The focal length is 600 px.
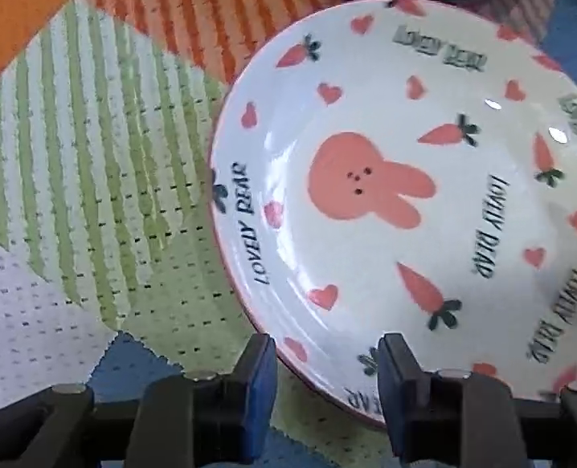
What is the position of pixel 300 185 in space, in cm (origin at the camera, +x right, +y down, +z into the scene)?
(0.5, -2.0, 25.0)

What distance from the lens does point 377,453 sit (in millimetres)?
234

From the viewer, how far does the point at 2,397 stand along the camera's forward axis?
214 mm

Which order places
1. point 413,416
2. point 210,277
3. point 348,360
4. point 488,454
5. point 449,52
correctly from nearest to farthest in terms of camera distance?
point 488,454 < point 413,416 < point 348,360 < point 210,277 < point 449,52

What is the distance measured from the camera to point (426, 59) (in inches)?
10.77

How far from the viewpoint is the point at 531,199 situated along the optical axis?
266 mm

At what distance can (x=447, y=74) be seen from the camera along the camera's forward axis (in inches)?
10.87

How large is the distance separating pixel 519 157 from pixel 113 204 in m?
0.19

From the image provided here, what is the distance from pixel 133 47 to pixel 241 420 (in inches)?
8.88

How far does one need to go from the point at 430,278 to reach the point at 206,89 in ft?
0.44

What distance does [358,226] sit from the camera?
0.25 metres

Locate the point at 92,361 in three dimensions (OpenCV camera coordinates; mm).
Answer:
(-78, 51, 227)

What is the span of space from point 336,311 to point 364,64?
0.378 feet

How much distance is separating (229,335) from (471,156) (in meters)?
0.14

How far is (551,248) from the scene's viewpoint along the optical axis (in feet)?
0.84

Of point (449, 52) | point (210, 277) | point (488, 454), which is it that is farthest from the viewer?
point (449, 52)

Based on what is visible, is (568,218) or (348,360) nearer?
(348,360)

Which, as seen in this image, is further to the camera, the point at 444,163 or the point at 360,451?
the point at 444,163

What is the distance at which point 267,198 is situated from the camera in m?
0.24

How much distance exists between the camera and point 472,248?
0.832 feet

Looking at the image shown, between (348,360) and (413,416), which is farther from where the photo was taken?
(348,360)

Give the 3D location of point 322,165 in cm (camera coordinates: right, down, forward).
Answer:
(1.5, -2.9, 25.6)

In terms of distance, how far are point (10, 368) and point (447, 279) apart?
18.4cm
